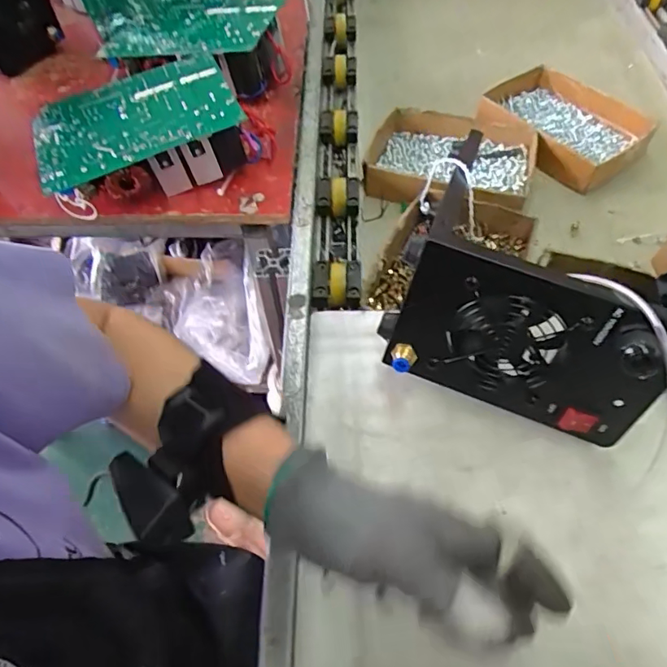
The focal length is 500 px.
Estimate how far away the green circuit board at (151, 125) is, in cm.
58.8
